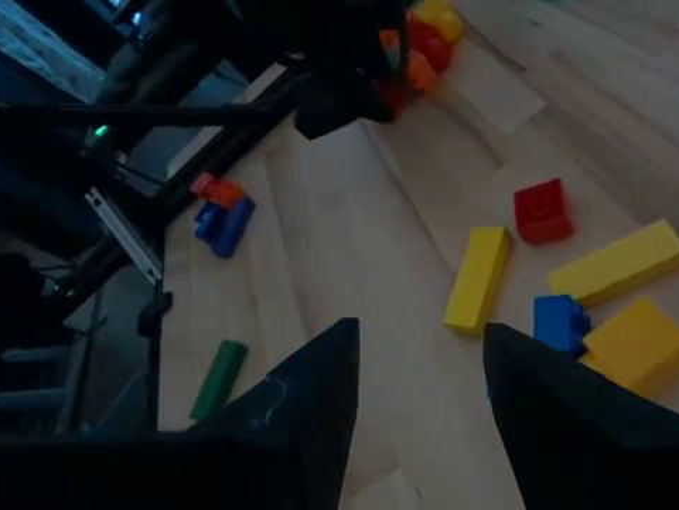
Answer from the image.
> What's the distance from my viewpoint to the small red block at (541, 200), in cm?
About 29.6 centimeters.
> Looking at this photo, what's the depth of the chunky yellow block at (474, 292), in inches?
About 11.8 inches.
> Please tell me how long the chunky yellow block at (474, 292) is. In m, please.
About 0.076 meters.
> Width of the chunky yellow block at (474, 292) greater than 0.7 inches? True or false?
True.
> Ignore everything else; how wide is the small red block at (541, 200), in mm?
About 32 millimeters.
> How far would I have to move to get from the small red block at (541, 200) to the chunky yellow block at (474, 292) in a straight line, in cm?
About 7.3 centimeters.
